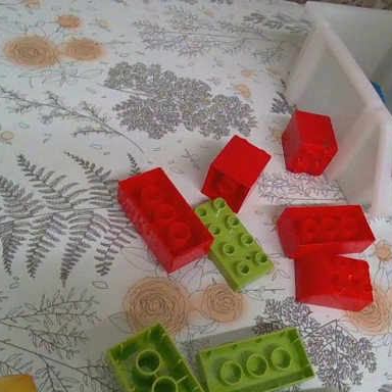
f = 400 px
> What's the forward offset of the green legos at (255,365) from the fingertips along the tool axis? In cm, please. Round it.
Approx. 11cm.
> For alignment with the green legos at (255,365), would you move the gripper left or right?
Right.
